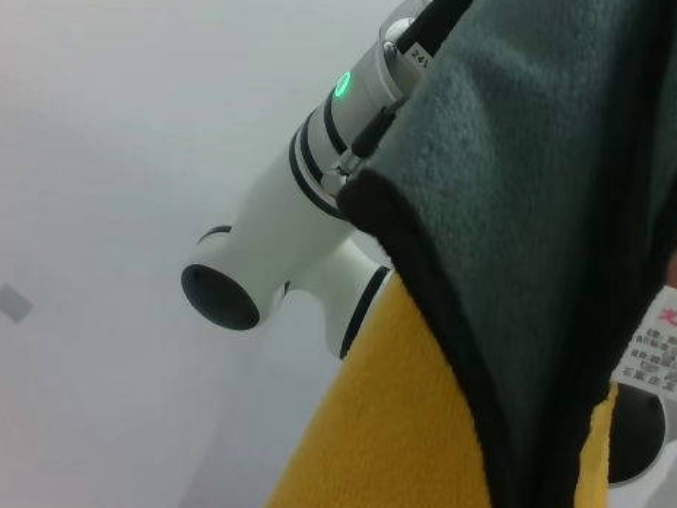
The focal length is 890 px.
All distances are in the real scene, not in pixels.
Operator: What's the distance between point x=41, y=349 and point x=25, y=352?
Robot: 1.3 centimeters
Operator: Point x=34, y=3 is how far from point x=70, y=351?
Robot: 29.9 centimeters
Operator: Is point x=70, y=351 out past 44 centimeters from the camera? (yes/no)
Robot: yes
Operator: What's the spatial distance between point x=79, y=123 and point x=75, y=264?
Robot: 12.3 centimeters
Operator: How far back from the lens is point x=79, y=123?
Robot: 77.4 centimeters
